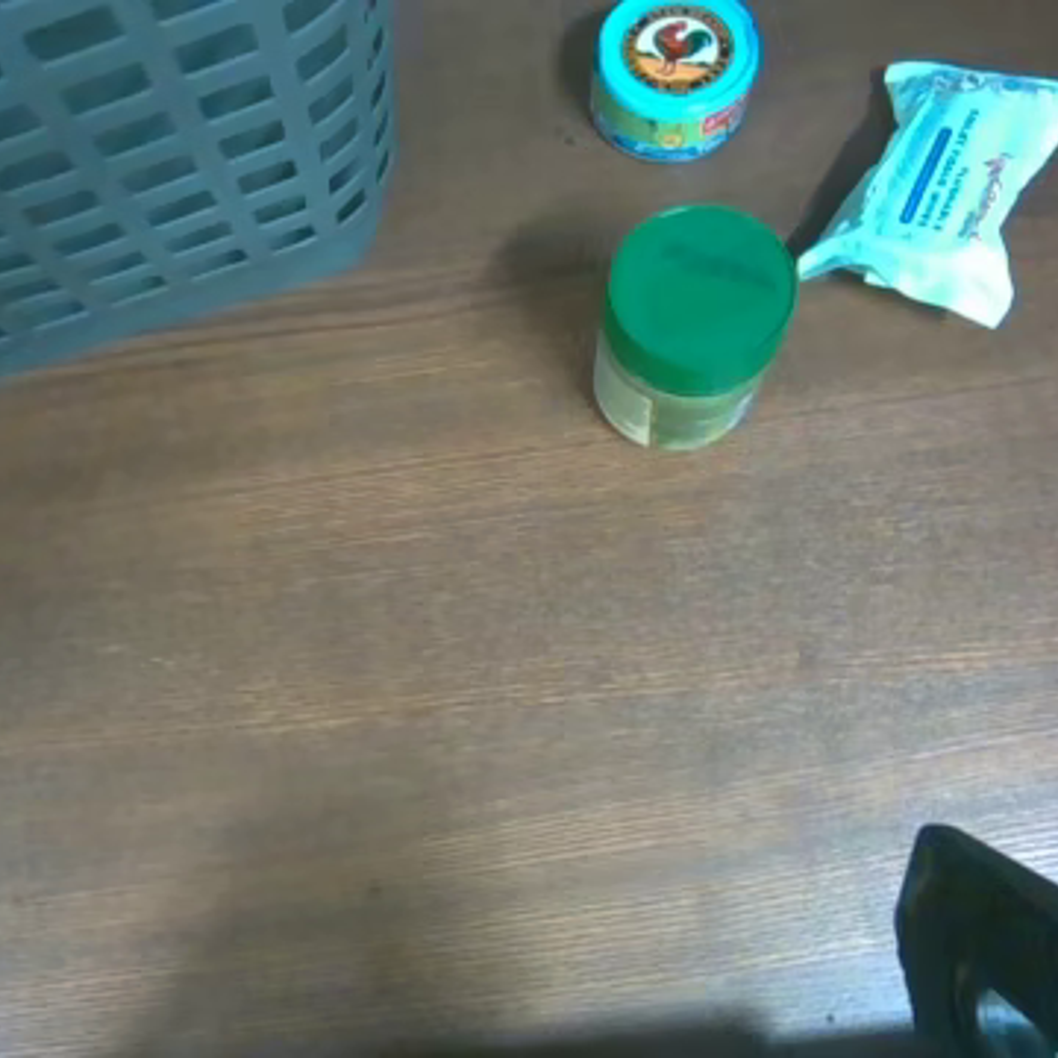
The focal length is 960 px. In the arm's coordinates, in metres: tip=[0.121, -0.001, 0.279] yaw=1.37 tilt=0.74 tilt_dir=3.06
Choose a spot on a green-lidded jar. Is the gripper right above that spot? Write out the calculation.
Green-lidded jar: pixel (700, 289)
Going straight down, the gripper lands at: (496, 836)
Error right in the image ≈ 0.077 m
Error up in the image ≈ 0.186 m
Image right, in the arm's axes = (cos(yaw), sin(yaw)) = (cos(1.37), sin(1.37)) = (0.199, 0.980)
Image up, in the arm's axes = (-sin(yaw), cos(yaw)) = (-0.980, 0.199)
Move = error right * image right + error up * image up = 0.077 * (0.199, 0.980) + 0.186 * (-0.980, 0.199) = (-0.167, 0.112) m
New position = tip + move = (0.121, -0.001) + (-0.167, 0.112) = (-0.046, 0.111) m
Distance to move = sqrt((-0.167)^2 + 0.112^2) = 0.201 m
Lined up (within 0.02 m)? 0.201 >= 0.02, so no
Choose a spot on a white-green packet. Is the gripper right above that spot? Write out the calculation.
White-green packet: pixel (988, 121)
Going straight down, the gripper lands at: (496, 836)
Error right in the image ≈ 0.214 m
Error up in the image ≈ 0.289 m
Image right, in the arm's axes = (cos(yaw), sin(yaw)) = (cos(1.37), sin(1.37)) = (0.199, 0.980)
Image up, in the arm's axes = (-sin(yaw), cos(yaw)) = (-0.980, 0.199)
Move = error right * image right + error up * image up = 0.214 * (0.199, 0.980) + 0.289 * (-0.980, 0.199) = (-0.241, 0.267) m
New position = tip + move = (0.121, -0.001) + (-0.241, 0.267) = (-0.120, 0.266) m
Distance to move = sqrt((-0.241)^2 + 0.267^2) = 0.360 m
Lined up (within 0.02 m)? 0.360 >= 0.02, so no
